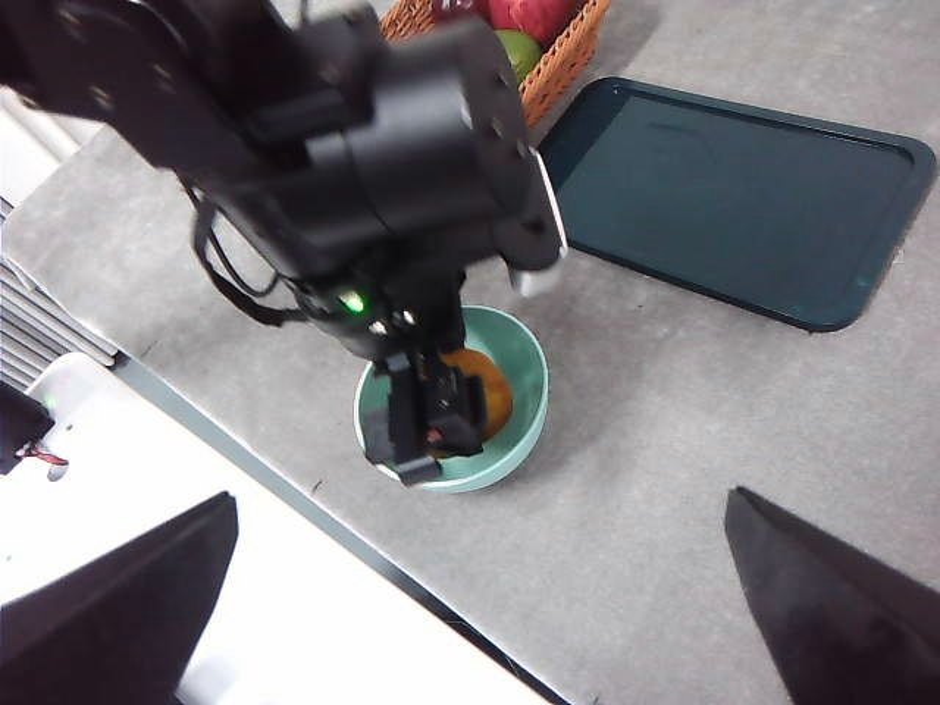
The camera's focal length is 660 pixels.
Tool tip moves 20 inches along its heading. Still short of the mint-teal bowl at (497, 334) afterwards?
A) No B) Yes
A
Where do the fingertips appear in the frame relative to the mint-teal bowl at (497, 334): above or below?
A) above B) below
B
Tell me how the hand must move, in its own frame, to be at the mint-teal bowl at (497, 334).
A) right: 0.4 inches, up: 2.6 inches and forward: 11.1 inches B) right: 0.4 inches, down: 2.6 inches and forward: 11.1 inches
B
